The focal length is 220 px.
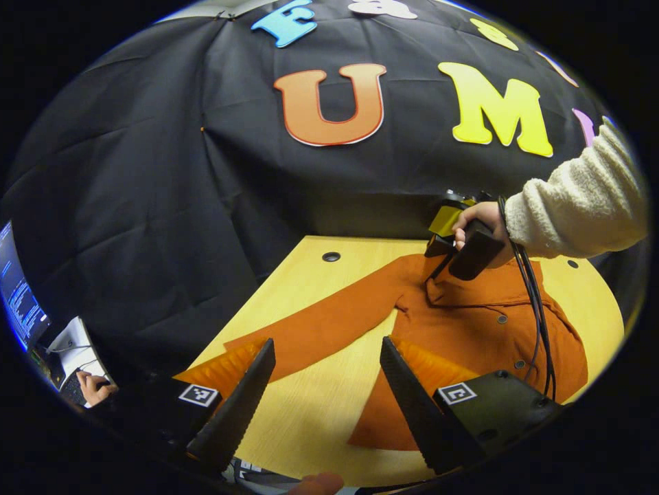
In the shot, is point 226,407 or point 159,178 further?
point 159,178

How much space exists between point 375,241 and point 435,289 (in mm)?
321

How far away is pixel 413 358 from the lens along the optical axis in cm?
10.9

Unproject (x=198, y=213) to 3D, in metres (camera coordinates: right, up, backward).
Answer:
(-0.424, 0.128, -0.616)

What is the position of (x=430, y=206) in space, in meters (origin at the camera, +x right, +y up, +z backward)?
(0.285, 0.133, -0.567)

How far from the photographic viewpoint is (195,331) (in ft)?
2.13

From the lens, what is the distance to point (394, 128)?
47.6 centimetres

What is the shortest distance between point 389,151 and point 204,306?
82.1 centimetres

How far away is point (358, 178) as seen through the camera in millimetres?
577

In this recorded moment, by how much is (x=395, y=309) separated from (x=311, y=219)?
452 millimetres

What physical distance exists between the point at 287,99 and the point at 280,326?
0.68 metres

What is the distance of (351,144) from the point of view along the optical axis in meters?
0.53

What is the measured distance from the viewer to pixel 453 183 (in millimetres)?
502

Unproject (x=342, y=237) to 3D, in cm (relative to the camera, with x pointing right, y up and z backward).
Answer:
(4.5, 4.0, -77.0)

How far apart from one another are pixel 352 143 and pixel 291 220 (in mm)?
367

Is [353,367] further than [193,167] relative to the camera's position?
No

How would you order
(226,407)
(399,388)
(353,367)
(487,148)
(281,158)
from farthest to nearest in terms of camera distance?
(281,158), (487,148), (353,367), (399,388), (226,407)

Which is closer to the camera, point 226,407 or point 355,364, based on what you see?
point 226,407

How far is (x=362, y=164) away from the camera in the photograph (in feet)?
1.81

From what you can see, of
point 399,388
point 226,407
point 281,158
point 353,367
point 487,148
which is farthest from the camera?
point 281,158

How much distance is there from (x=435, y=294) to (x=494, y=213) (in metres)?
0.25

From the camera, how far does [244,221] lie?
72.9 centimetres

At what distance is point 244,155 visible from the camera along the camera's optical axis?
603 mm
